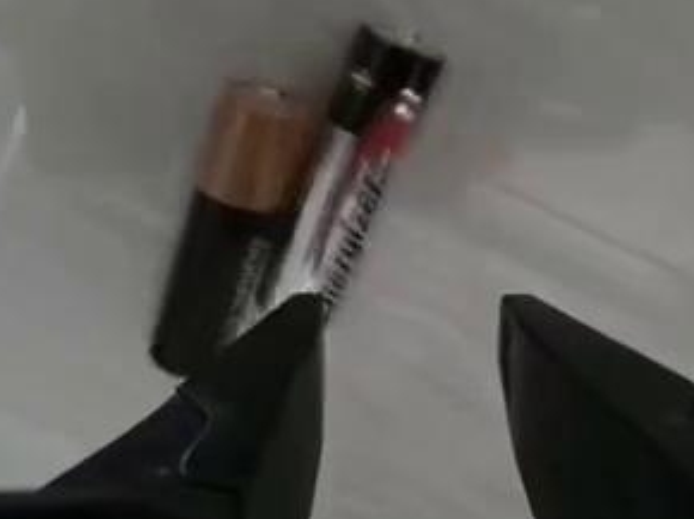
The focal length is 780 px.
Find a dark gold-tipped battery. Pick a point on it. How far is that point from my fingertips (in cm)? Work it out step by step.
Where the fingertips would meet: pixel (415, 317), depth ≈ 10.9 cm
Dark gold-tipped battery: pixel (262, 120), depth ≈ 11.8 cm
Ahead = object depth - fingertip depth = 11.8 - 10.9 = 0.9 cm
Right of the fingertips ≈ -2.2 cm
Down from the fingertips ≈ -2.8 cm
Total distance = √(ahead² + right² + down²) = √(0.9² + (-2.2)² + (-2.8)²) = 3.7 cm
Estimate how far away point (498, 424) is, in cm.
15.3
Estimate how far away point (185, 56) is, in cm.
12.5
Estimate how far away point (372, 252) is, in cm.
13.8
